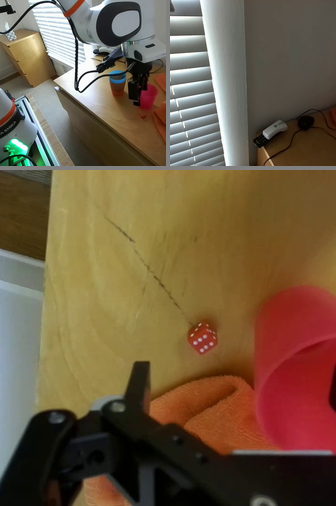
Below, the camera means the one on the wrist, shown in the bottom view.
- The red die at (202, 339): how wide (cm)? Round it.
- 2 centimeters
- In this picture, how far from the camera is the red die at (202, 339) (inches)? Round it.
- 9 inches
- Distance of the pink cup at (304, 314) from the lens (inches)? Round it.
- 7 inches
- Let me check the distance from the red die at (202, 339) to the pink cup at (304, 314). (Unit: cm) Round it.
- 7 centimeters
